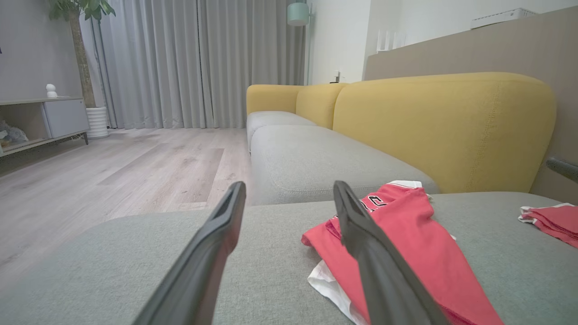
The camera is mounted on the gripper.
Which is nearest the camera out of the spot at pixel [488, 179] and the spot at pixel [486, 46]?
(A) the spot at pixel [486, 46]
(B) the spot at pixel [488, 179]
B
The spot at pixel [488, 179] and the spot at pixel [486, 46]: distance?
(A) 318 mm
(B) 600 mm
B
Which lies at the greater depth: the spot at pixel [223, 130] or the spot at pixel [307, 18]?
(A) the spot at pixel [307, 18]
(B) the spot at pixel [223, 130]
B
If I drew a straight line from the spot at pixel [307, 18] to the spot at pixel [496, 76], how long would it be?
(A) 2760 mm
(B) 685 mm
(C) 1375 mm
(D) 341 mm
A
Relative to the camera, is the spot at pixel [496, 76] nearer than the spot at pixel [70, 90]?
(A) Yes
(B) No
A
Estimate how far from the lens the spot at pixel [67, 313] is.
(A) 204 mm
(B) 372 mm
A
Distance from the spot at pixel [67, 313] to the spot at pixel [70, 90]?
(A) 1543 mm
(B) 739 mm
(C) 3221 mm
C
